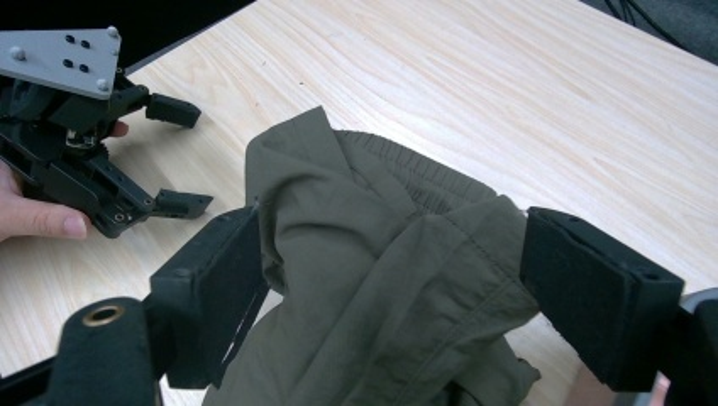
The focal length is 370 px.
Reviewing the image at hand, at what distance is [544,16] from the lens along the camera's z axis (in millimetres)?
383

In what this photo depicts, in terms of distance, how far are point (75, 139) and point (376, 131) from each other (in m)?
0.220

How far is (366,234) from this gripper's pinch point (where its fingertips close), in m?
0.069

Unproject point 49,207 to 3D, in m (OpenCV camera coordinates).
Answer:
(-0.194, 0.002, 0.230)

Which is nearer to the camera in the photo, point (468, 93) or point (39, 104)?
point (39, 104)

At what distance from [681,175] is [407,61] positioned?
25.1 cm

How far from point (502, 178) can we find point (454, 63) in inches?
5.26

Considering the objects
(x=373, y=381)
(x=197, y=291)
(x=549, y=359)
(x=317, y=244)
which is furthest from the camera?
(x=549, y=359)

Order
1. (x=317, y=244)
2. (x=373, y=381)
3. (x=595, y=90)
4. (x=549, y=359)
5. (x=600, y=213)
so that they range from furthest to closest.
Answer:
(x=595, y=90) → (x=600, y=213) → (x=549, y=359) → (x=317, y=244) → (x=373, y=381)

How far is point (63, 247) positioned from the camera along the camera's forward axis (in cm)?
28.9

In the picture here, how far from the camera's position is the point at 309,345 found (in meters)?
0.169

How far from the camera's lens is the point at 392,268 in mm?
153

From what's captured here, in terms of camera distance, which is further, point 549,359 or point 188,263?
point 549,359

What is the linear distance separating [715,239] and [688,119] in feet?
0.373

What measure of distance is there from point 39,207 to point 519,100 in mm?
375

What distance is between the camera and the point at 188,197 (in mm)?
272

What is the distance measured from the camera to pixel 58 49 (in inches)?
7.91

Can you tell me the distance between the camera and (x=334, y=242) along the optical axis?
18.3cm

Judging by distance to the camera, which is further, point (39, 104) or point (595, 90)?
point (595, 90)

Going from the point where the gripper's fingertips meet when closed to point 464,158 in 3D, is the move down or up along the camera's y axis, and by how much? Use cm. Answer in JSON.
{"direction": "up", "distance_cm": 4.7}

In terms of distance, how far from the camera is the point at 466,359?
0.470ft

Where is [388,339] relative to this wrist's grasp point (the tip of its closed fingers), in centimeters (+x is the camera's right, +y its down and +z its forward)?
(0.3, 4.2, 2.4)

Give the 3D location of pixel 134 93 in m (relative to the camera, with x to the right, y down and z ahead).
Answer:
(-0.179, -0.089, 0.293)

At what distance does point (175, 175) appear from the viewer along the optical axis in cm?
32.2

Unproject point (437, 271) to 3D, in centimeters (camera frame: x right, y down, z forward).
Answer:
(3.0, 2.5, 13.6)

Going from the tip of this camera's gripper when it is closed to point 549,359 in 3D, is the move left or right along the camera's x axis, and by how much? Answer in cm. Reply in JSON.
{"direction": "right", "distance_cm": 11.6}

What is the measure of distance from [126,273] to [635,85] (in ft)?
1.527
